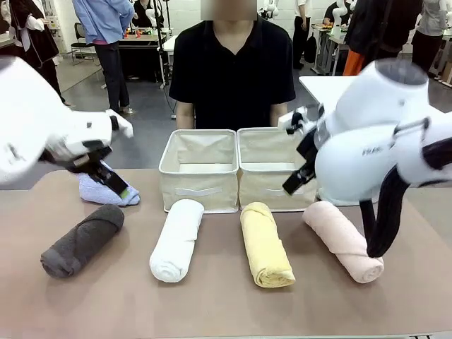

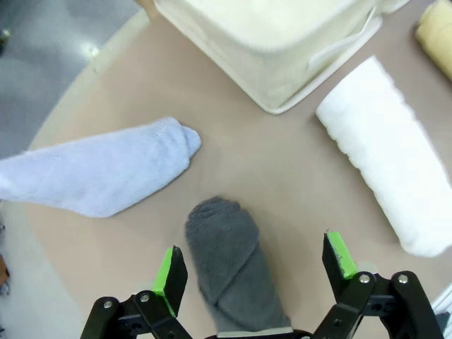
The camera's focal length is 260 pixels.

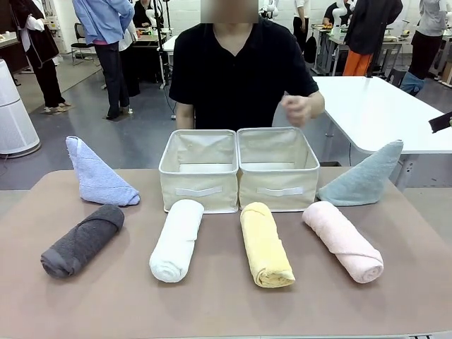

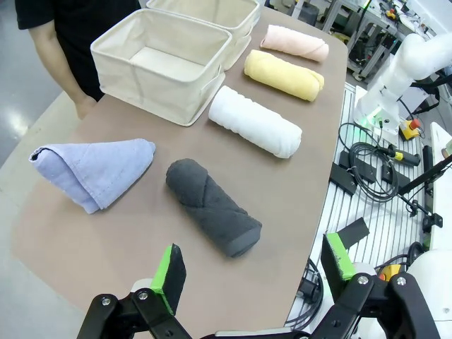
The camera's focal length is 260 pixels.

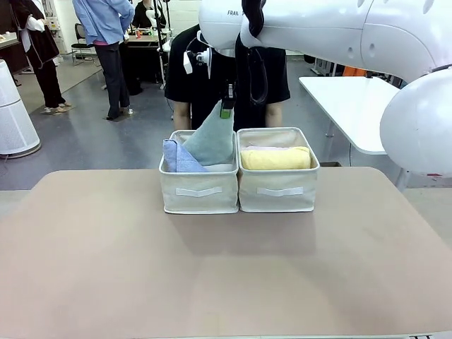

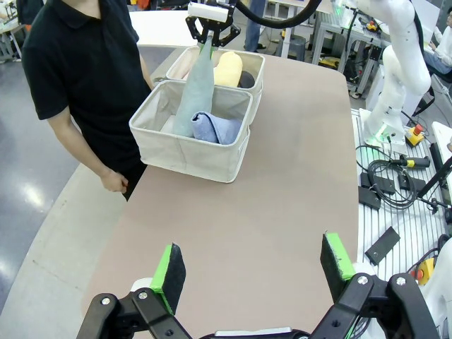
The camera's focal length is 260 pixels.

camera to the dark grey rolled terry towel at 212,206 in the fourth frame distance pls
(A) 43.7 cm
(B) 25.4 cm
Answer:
A
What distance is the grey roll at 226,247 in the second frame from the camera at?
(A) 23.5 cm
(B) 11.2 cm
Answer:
A
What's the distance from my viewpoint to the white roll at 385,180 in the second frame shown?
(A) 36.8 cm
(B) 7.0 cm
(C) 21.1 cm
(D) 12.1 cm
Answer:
C
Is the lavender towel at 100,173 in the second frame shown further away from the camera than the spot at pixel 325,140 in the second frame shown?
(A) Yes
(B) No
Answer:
B
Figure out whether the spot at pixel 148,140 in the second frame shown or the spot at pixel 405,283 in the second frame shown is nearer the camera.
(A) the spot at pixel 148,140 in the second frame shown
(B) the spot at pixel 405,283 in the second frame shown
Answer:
B
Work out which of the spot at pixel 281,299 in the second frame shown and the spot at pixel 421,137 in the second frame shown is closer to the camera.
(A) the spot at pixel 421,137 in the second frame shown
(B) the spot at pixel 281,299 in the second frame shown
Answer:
A
